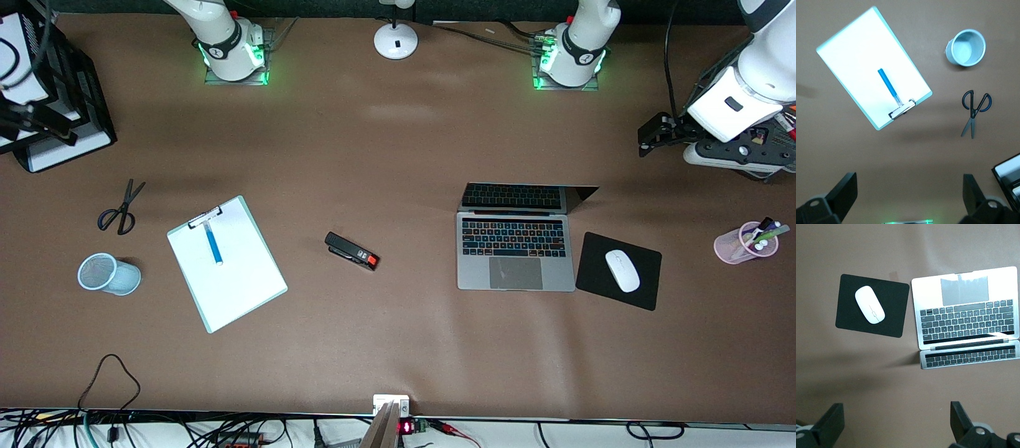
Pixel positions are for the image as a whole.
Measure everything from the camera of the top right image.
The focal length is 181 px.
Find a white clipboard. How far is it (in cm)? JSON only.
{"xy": [857, 51], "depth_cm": 54.4}
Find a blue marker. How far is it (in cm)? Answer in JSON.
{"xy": [887, 86], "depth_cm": 55.6}
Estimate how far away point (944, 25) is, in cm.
53.8
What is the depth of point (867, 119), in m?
0.59
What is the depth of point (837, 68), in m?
0.55
